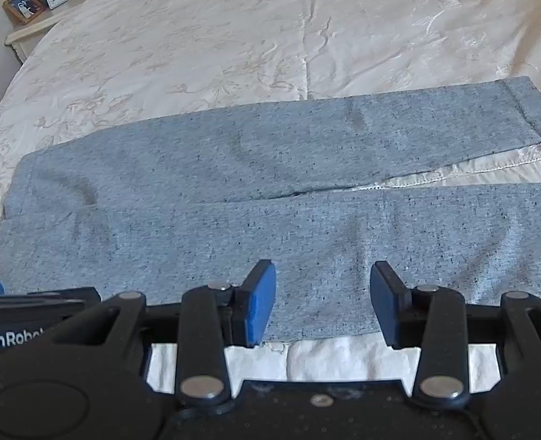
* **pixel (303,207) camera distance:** 47.3 centimetres
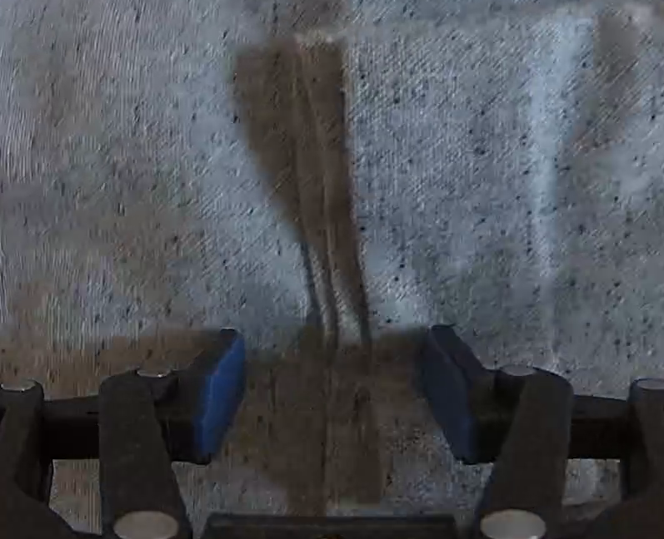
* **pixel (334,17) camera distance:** 14.4 centimetres
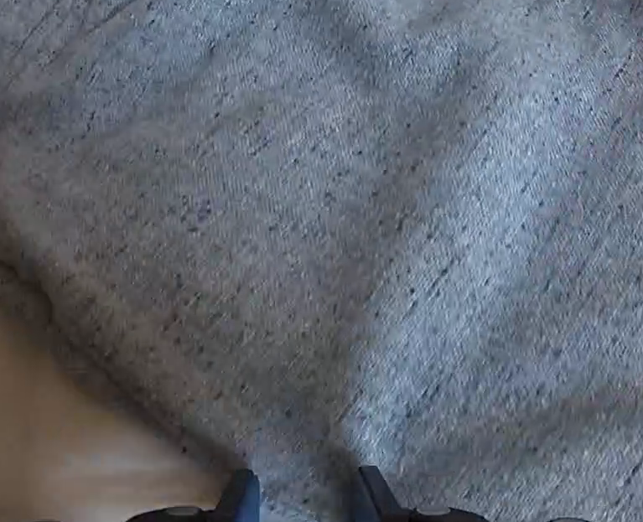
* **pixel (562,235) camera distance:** 14.4 centimetres
